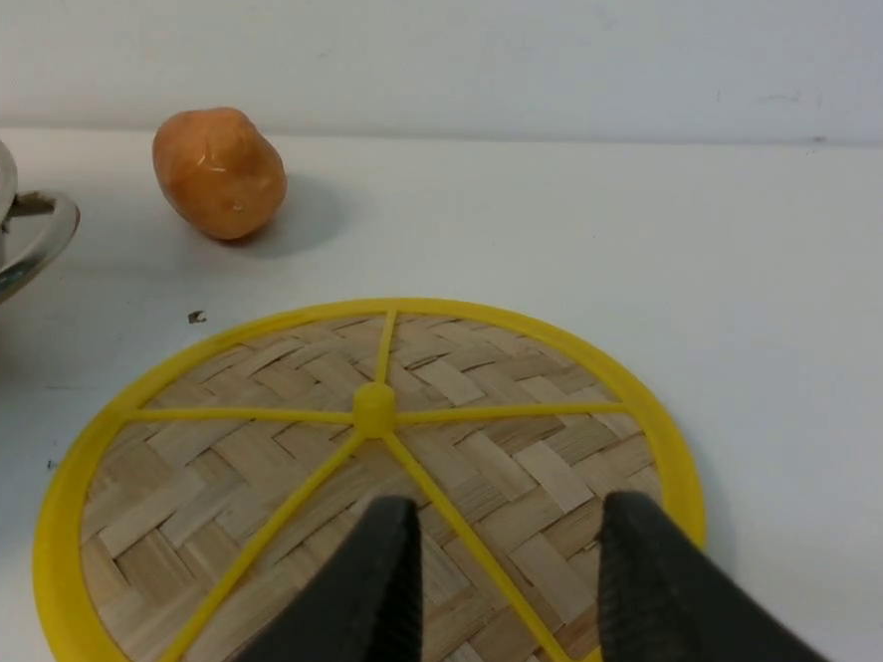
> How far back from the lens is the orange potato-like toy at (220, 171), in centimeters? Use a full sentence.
Measured from the camera, the orange potato-like toy at (220, 171) is 43.2 cm away.
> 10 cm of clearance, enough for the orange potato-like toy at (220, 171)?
Yes
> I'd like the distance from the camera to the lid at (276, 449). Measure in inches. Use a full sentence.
Measured from the camera, the lid at (276, 449) is 12.4 in away.
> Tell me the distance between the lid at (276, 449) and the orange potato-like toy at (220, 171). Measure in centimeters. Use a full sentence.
Taking depth into account, the lid at (276, 449) and the orange potato-like toy at (220, 171) are 17.5 cm apart.
